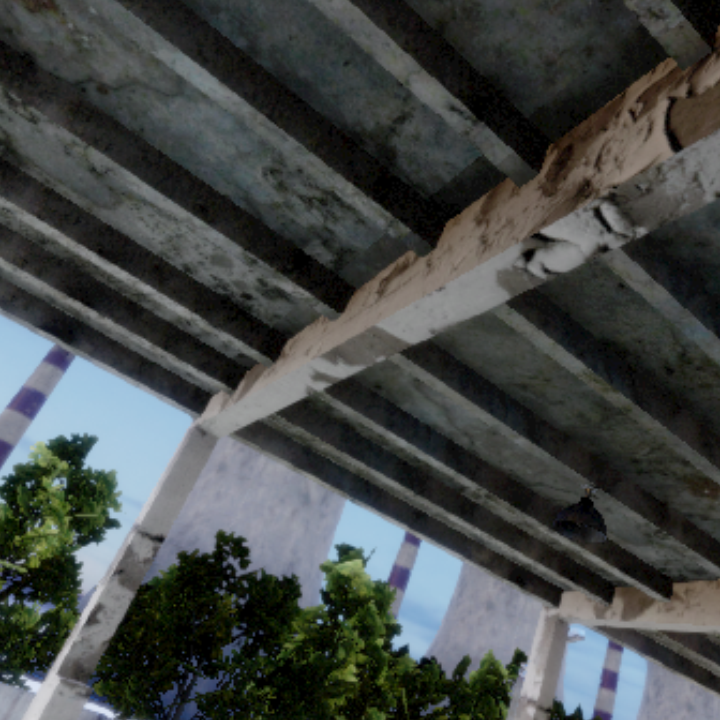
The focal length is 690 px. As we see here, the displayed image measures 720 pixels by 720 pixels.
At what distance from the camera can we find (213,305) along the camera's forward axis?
21.3 feet

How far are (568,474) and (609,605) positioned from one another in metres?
3.89

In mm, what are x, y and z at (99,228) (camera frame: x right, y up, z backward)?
(-2110, 1100, -6202)

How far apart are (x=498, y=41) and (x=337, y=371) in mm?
2872

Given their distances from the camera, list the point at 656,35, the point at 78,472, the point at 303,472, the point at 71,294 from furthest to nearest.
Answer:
1. the point at 78,472
2. the point at 303,472
3. the point at 71,294
4. the point at 656,35

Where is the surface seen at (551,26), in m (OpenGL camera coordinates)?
(0.98, 1.68, -3.37)

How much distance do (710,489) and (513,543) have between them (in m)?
2.92

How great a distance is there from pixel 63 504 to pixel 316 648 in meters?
10.2

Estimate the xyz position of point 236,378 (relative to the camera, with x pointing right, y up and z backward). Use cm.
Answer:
(-122, -20, -749)

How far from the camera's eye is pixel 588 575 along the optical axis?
9126mm

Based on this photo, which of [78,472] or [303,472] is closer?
[303,472]

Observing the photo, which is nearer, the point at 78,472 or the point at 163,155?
the point at 163,155

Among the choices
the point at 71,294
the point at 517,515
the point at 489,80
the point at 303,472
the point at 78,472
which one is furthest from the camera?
the point at 78,472

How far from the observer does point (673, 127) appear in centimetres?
279

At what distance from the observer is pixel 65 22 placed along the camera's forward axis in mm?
4581

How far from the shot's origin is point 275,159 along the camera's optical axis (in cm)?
487

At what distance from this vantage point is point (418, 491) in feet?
26.8

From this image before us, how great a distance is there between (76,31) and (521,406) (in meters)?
4.41

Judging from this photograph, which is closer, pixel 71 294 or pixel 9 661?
pixel 71 294

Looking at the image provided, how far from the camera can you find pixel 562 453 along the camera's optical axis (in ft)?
21.0

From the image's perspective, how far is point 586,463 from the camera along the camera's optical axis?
652 centimetres

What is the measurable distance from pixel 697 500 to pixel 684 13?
17.4 feet

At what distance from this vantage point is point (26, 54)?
16.2 feet
